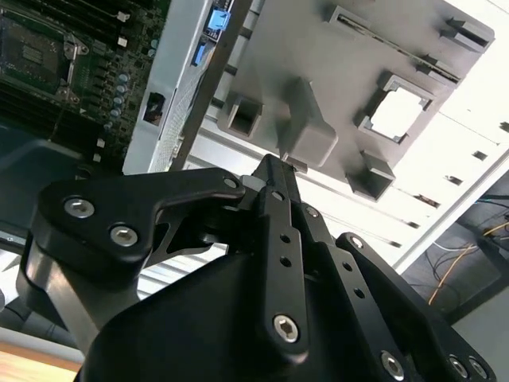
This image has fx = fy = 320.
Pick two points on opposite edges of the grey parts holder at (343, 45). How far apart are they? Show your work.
Physical size ≈ 21.4 cm
Opposite edges: (255, 29), (435, 113)
Size in the image = sqrt((435 - 255)^2 + (113 - 29)^2) = 199 px
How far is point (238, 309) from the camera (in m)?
0.071
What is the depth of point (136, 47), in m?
0.306
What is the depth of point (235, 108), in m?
0.313
